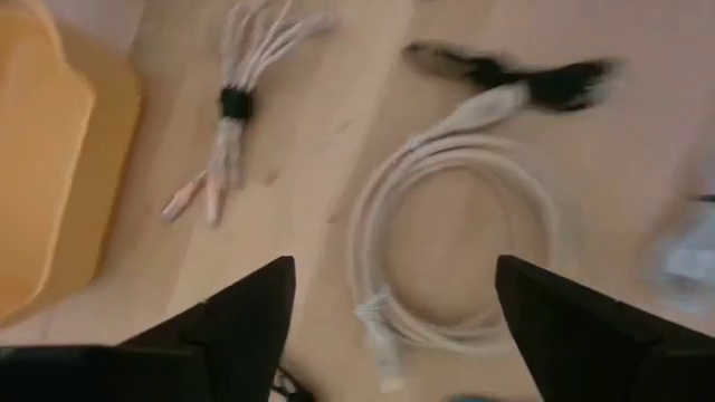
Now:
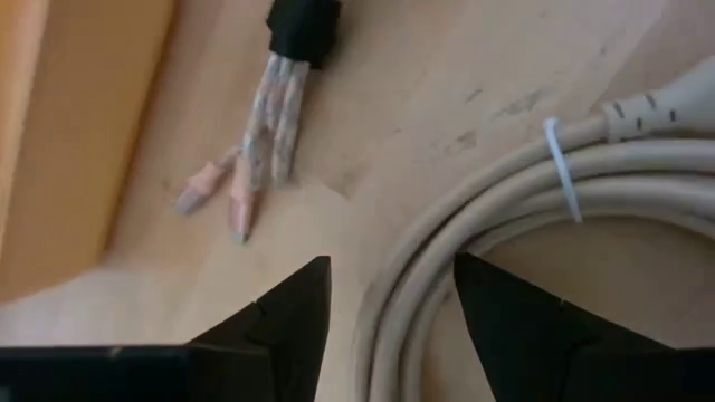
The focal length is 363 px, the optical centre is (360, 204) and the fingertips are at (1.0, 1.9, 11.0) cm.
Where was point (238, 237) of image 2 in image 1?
[212, 225]
